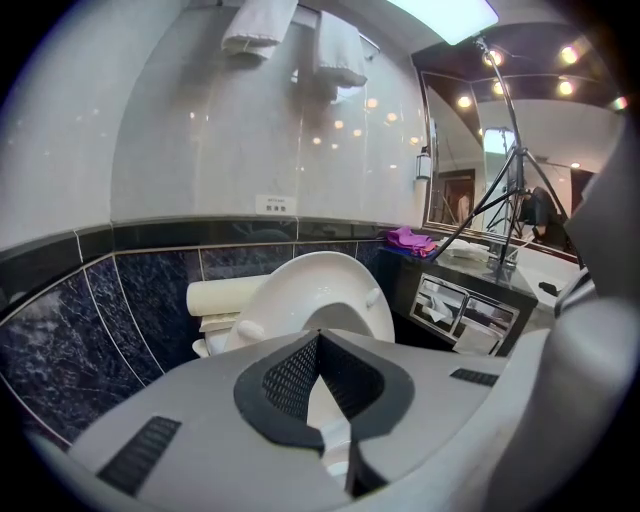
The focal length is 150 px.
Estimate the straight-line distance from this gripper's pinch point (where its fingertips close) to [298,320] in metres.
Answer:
0.084

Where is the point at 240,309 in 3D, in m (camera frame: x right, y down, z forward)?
(-0.160, 0.117, 0.288)

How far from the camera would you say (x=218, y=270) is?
32.1 centimetres

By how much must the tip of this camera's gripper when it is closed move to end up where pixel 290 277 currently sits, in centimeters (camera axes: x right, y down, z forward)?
(-4.5, -2.0, 9.7)

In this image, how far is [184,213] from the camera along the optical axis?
0.256 metres

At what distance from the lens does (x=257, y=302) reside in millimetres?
183

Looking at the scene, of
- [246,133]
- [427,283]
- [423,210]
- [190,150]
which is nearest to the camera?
[190,150]

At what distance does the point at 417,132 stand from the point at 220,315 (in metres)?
1.039

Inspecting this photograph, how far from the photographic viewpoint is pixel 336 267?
0.237m

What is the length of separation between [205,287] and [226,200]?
191mm

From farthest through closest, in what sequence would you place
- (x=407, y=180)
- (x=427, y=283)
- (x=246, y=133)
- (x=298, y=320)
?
1. (x=407, y=180)
2. (x=427, y=283)
3. (x=246, y=133)
4. (x=298, y=320)

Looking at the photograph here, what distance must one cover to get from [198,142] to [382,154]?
22.00 inches

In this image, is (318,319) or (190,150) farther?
(190,150)

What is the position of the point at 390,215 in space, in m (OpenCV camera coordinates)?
(0.295, -0.154, 0.563)

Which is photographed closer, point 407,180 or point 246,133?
point 246,133

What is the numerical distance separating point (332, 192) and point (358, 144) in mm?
194

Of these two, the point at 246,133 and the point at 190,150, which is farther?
the point at 246,133

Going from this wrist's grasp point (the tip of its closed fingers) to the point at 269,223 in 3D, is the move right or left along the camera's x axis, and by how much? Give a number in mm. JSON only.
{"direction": "left", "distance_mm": 122}

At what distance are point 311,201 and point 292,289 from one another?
266mm

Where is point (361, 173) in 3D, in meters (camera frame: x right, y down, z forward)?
(0.144, -0.260, 0.446)

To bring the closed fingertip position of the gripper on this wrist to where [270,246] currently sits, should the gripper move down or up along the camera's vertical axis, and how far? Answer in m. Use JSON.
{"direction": "up", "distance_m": 0.072}

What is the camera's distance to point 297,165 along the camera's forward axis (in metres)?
0.347

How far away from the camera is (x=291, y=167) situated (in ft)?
1.122

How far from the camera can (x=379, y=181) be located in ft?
1.611

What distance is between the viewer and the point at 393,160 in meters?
0.501

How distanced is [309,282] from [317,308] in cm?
4.2

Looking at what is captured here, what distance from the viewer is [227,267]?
330 millimetres
